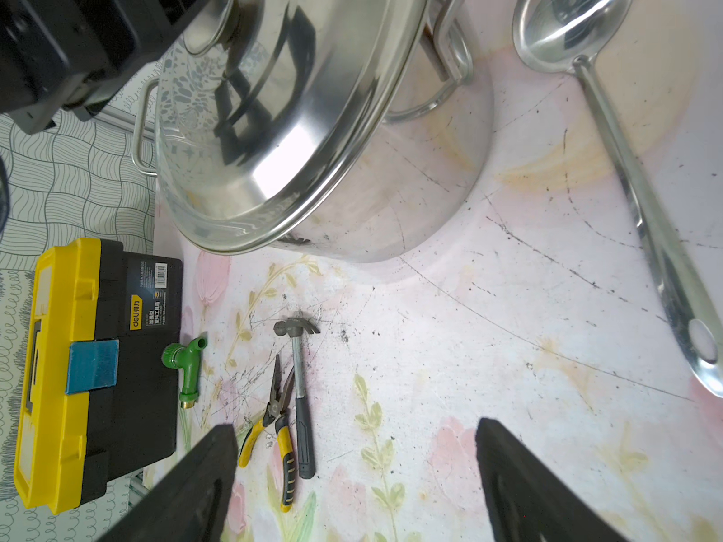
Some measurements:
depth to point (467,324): 10.5 inches
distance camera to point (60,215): 22.9 inches
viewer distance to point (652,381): 7.9 inches
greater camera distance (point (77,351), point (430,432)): Point (77,351)
